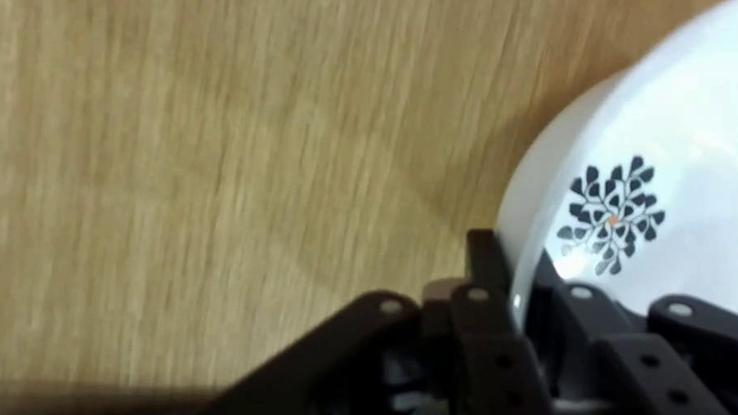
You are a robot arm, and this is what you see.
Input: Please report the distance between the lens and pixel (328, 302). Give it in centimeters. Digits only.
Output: 18.9
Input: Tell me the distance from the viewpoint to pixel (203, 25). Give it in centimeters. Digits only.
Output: 15.4
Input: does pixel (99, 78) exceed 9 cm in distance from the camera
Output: yes
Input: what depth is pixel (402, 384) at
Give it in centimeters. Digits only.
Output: 12.0
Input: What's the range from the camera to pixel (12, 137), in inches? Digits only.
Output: 5.9
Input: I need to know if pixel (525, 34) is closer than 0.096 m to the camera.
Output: no
